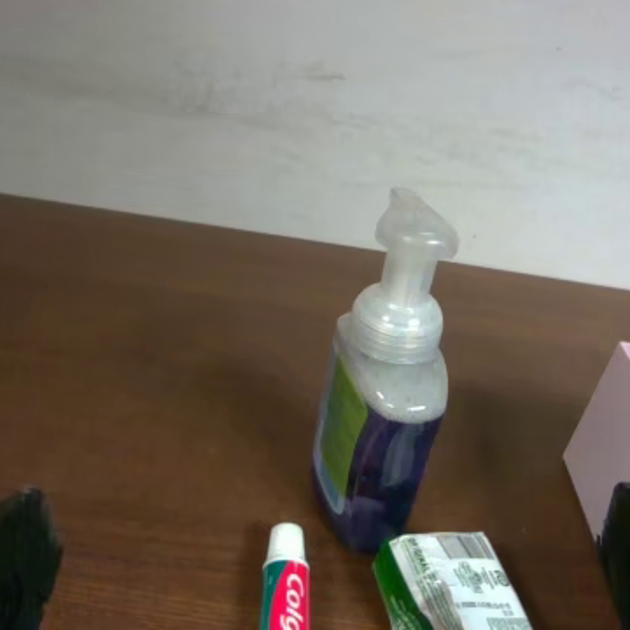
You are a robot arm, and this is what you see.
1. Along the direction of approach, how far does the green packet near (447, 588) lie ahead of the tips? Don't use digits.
ninety-three millimetres
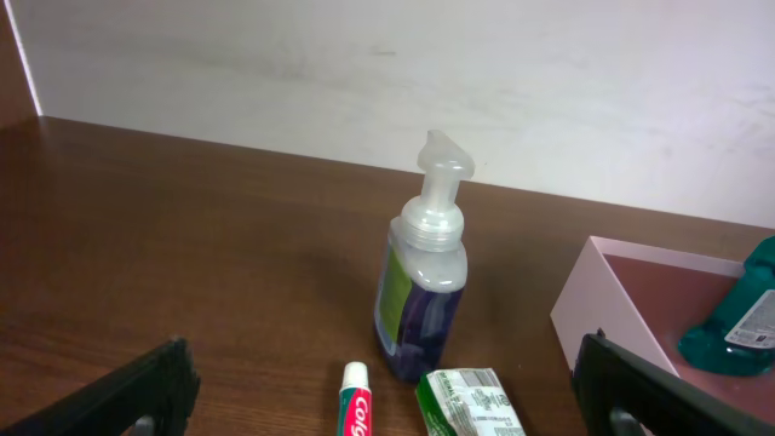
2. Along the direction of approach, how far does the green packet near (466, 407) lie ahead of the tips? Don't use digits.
ninety-three millimetres
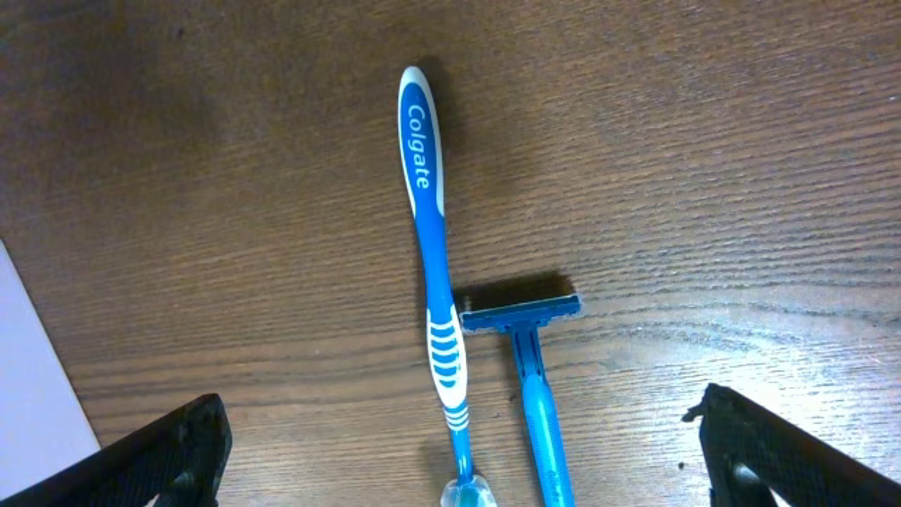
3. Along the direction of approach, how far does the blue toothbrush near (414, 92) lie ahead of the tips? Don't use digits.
eighty-one millimetres
